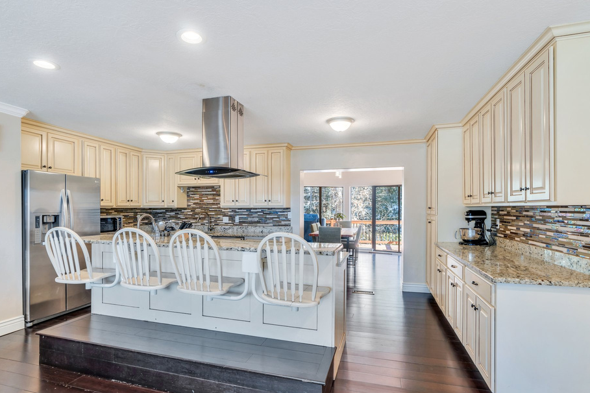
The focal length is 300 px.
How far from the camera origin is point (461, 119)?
3.73 m

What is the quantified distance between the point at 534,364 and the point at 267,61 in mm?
2663

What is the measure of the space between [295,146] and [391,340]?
3.34 metres

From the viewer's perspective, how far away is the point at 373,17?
1.74 meters

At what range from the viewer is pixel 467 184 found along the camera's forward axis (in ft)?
11.9

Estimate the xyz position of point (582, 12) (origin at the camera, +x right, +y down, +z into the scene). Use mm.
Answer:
(1606, -1026, 1709)

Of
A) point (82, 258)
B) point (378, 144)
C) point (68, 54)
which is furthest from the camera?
point (378, 144)

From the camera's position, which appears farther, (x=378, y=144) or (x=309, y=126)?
(x=378, y=144)

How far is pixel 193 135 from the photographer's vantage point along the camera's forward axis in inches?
176

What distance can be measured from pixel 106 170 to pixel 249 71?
3.49 metres

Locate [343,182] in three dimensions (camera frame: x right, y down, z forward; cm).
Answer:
(144, -41, 894)

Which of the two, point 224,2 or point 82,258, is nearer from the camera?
point 224,2

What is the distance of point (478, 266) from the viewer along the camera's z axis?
2216mm

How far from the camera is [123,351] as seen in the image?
2.23m

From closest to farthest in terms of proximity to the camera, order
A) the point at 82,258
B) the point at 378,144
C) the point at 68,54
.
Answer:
the point at 68,54, the point at 82,258, the point at 378,144

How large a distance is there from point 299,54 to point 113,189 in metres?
4.04

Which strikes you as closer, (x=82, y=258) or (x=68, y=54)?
(x=68, y=54)

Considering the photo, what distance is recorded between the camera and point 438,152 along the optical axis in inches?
157

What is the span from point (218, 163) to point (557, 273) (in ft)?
9.05

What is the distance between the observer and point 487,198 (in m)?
2.93

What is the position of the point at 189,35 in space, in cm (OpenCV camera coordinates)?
(-66, -100, 188)

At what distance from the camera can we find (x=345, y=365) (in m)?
2.46

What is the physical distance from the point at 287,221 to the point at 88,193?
292cm
